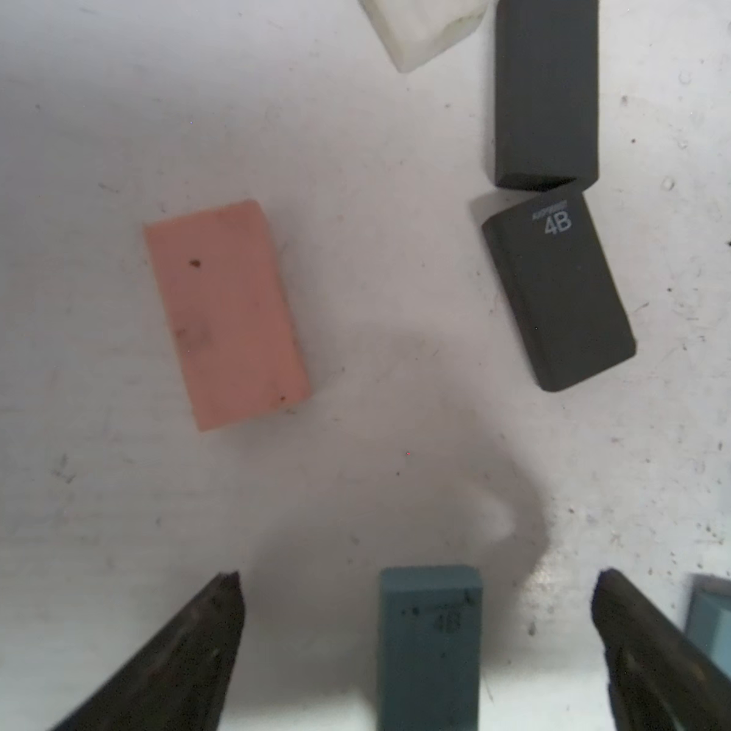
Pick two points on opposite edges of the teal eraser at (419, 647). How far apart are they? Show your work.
True size ≈ 2.4 cm
Edges: (378, 647), (480, 649)
Apparent size = √((480 - 378)² + (649 - 647)²) = 102 px
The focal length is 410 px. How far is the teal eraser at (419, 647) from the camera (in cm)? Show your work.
Distance from the camera = focal length × true size / apparent size = 410 × 2.4 / 102 = 9.6 cm
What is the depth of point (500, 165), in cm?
10.2
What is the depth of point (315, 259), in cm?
10.0
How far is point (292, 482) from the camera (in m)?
0.100
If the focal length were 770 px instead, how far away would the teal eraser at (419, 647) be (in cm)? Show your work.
Distance from the camera = focal length × true size / apparent size = 770 × 2.4 / 102 = 18.1 cm
